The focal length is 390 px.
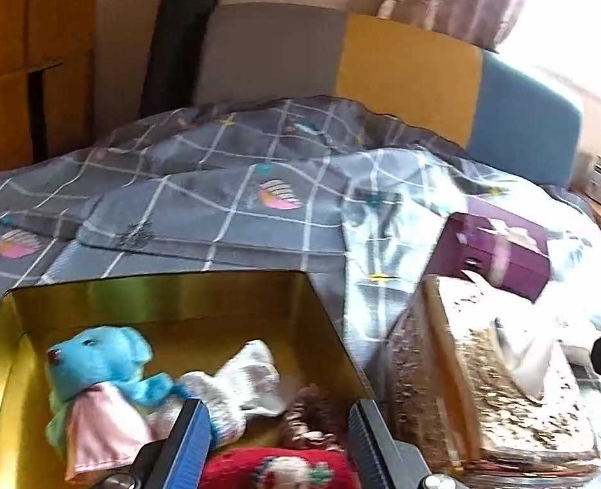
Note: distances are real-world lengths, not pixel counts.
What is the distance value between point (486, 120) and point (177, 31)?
92.5 cm

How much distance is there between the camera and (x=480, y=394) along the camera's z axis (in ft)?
0.625

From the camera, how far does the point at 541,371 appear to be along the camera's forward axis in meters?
0.194

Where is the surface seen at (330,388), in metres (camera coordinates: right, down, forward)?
(0.024, 0.111, 0.290)

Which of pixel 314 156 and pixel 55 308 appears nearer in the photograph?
pixel 55 308

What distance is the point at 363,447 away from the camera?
94mm

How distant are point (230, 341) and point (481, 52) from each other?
1.078 m

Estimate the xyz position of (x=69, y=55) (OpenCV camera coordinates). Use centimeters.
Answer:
(-75.8, -68.0, 105.7)

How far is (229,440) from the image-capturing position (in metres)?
0.229

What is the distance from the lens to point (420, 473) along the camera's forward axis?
0.076 meters

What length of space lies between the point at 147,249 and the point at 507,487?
42.3 centimetres

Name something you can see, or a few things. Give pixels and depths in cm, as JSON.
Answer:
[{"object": "bed", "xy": [173, 191], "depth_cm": 51.9}]

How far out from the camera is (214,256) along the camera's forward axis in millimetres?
441

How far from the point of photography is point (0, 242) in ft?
1.309

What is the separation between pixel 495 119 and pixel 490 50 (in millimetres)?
262

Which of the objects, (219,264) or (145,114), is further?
(145,114)

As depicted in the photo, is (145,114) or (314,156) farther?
(145,114)

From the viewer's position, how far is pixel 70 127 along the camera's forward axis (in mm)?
1161
